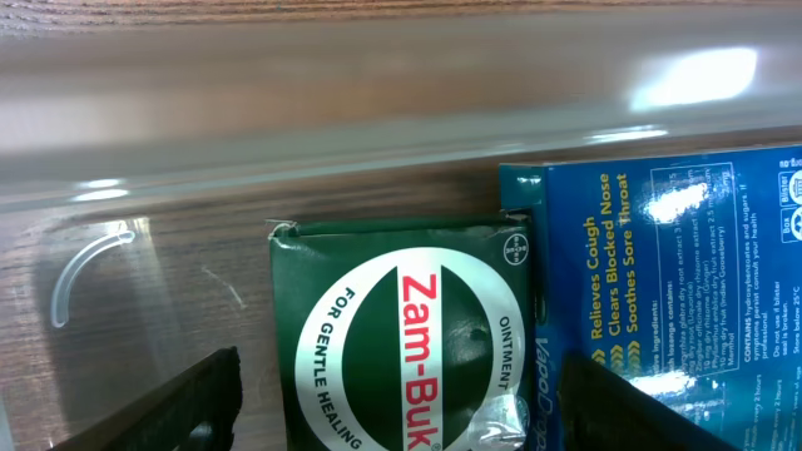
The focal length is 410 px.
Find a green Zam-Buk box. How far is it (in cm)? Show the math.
Pixel: (402, 308)
Edge pixels: (279, 340), (526, 332)
Apparent size = √((526 − 279)² + (340 − 332)²) = 247 px
Real size ≈ 5.8 cm
Depth = focal length × real size / apparent size = 410 × 5.8 / 247 = 9.6 cm
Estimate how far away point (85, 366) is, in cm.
11.0
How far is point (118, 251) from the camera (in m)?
0.11
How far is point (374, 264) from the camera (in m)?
0.09
